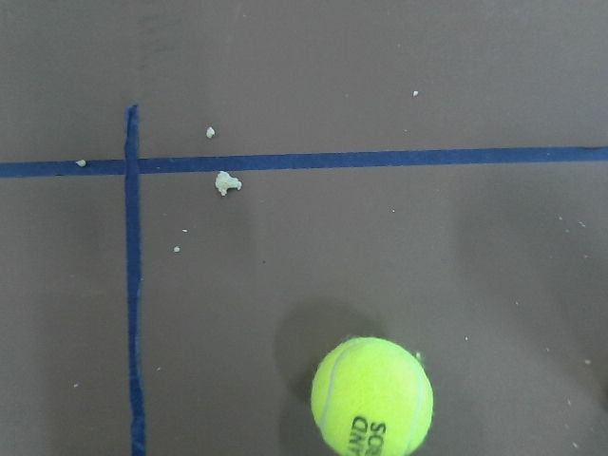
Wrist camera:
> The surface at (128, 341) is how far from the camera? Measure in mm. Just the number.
284
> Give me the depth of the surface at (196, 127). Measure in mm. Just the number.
284
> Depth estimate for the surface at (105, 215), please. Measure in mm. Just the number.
283
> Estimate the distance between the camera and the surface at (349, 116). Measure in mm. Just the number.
286
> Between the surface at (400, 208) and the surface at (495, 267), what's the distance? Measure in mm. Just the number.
74
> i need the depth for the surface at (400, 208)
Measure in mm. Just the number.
287
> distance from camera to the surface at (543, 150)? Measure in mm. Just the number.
289
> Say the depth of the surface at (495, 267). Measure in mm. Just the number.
289
